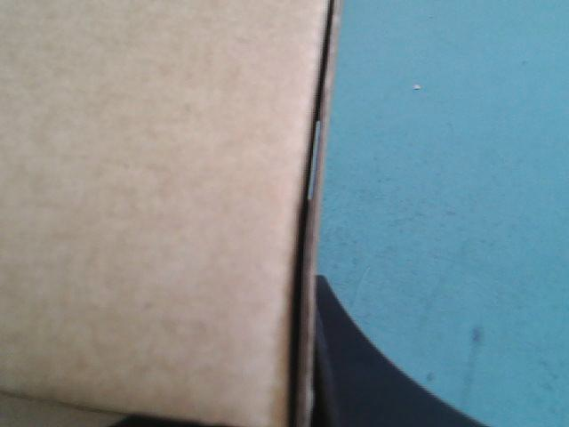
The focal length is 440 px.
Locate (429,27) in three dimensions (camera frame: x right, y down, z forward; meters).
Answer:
(0.120, -0.136, 0.363)

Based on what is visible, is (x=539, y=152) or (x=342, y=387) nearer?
(x=342, y=387)

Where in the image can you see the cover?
(160, 196)

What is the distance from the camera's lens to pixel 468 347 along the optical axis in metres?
0.258

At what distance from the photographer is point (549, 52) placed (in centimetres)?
35.7

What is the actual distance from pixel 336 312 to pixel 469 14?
0.355 meters

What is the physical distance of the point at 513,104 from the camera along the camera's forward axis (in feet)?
1.094

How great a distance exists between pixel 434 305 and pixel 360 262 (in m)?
0.050

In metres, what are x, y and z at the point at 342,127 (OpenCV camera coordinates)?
(0.043, -0.047, 0.318)

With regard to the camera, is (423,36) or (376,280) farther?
(423,36)

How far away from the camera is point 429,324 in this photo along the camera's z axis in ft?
0.861

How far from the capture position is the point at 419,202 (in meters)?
0.296

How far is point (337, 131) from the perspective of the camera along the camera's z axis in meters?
0.317

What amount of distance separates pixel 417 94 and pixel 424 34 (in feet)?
0.204

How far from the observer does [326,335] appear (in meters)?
0.088

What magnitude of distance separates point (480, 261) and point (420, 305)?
51 millimetres

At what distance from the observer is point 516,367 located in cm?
25.4

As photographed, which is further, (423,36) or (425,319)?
(423,36)
